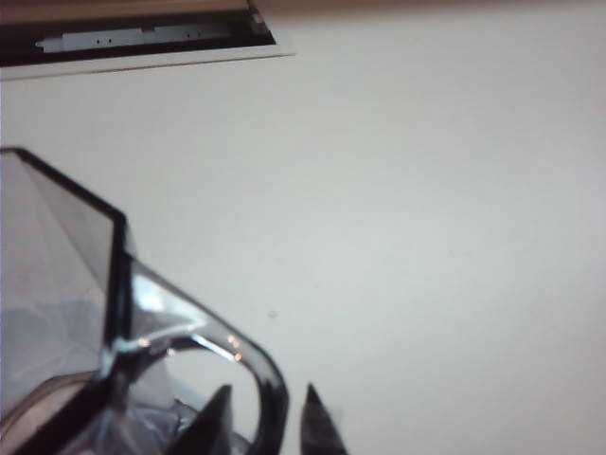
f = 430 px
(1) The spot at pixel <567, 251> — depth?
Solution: approximately 23.0 centimetres
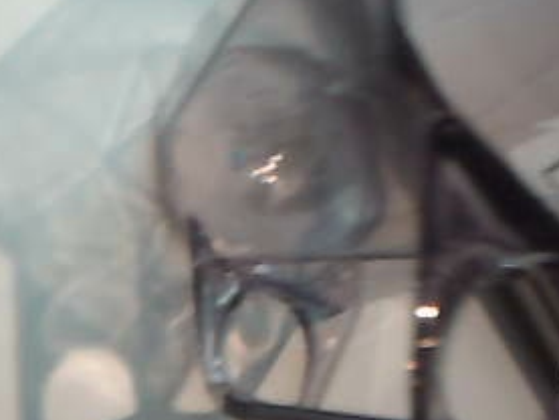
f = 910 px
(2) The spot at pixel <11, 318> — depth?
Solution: approximately 18.4 centimetres
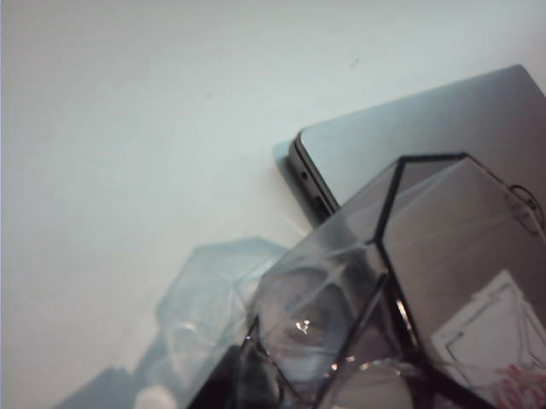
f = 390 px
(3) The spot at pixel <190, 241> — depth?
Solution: approximately 18.3 centimetres
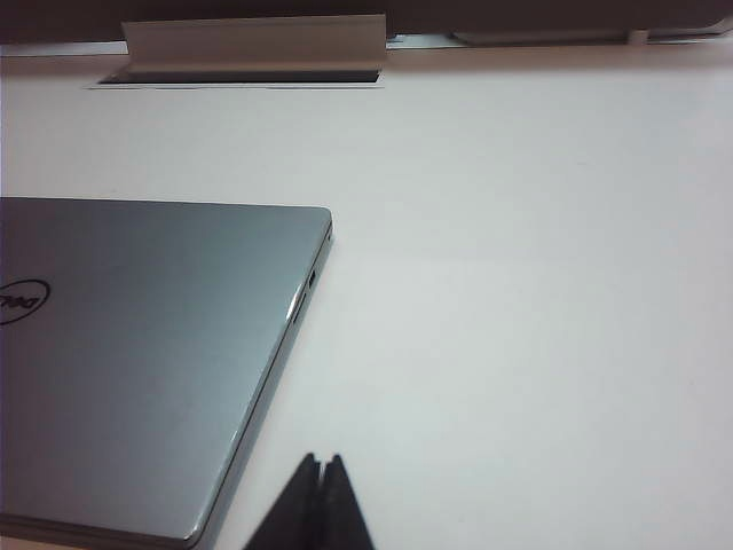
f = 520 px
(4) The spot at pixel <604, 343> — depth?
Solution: approximately 27.5 centimetres
